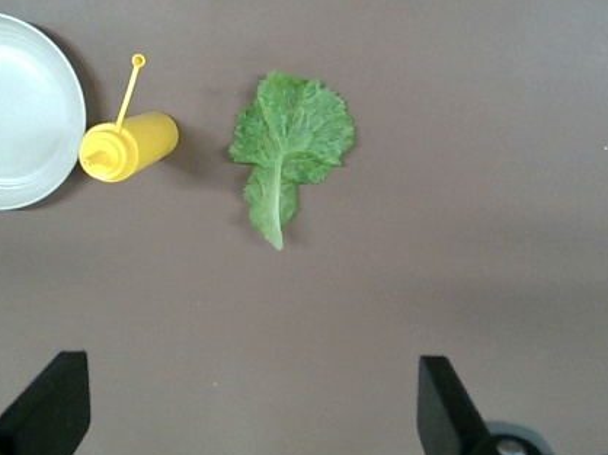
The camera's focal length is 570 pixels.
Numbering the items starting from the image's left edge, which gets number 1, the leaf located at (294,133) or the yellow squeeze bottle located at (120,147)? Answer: the yellow squeeze bottle
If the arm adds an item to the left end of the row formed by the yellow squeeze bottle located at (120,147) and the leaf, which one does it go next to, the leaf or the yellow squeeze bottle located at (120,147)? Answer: the yellow squeeze bottle
